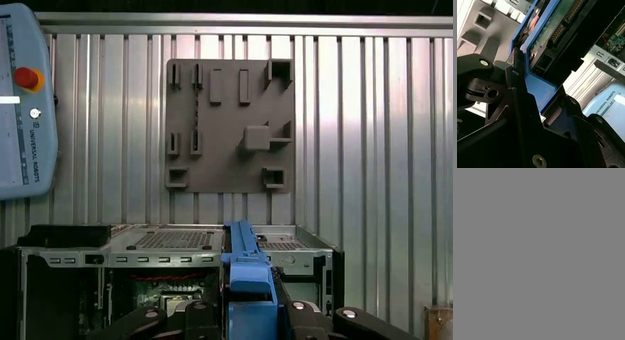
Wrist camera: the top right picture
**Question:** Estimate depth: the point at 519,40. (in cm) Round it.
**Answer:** 21 cm

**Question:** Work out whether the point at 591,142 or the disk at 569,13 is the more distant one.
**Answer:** The disk at 569,13

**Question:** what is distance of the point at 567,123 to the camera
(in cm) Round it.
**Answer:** 11 cm

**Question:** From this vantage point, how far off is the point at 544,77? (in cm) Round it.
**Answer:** 14 cm

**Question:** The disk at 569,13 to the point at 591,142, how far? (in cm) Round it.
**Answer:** 8 cm

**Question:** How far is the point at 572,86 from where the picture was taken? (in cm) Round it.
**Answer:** 53 cm

